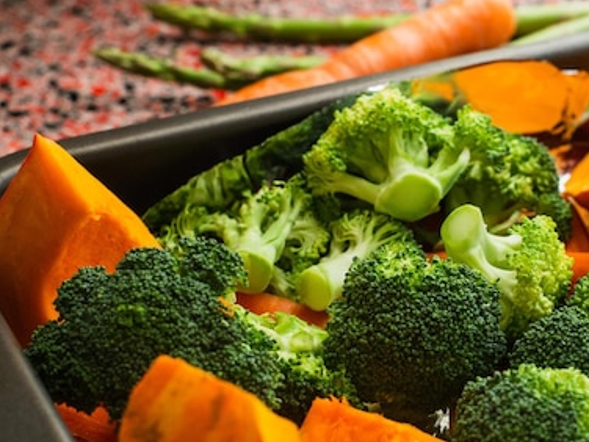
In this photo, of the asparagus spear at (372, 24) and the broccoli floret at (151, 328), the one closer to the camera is the broccoli floret.
